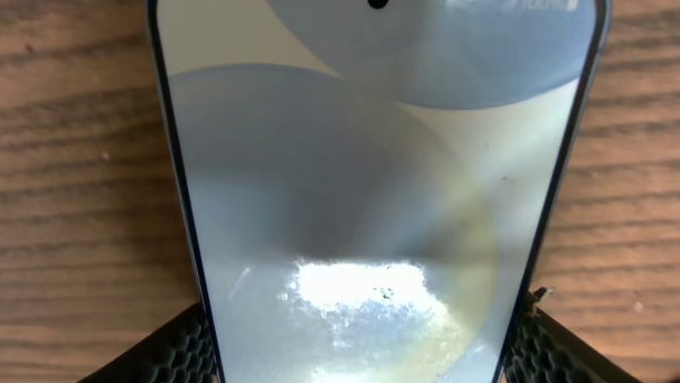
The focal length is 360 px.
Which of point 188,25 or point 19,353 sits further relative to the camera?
point 19,353

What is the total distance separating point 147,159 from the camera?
0.082m

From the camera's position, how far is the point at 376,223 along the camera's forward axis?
0.248 feet

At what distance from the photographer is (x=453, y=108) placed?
2.58 inches

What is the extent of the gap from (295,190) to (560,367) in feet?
0.205

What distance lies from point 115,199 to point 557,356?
10.2 centimetres

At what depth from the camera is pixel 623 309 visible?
99mm

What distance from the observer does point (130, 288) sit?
0.099m

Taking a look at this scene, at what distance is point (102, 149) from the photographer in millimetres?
81

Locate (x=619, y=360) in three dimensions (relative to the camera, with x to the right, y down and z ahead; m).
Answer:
(0.086, 0.052, 0.109)

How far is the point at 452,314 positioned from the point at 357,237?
3.1 cm

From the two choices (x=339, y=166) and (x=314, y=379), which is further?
(x=314, y=379)

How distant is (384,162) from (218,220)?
0.036 m

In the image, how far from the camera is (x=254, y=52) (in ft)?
0.207

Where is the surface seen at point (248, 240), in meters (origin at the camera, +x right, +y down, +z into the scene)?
(-0.019, 0.010, 0.078)

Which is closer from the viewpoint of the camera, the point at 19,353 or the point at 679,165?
the point at 679,165

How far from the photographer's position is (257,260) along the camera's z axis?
0.263 feet

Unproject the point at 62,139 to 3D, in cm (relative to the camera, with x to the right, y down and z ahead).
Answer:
(-6.1, -1.1, 8.0)

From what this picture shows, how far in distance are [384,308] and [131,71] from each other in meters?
0.074

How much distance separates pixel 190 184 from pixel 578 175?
8.4 cm

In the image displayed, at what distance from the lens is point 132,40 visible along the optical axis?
0.070m
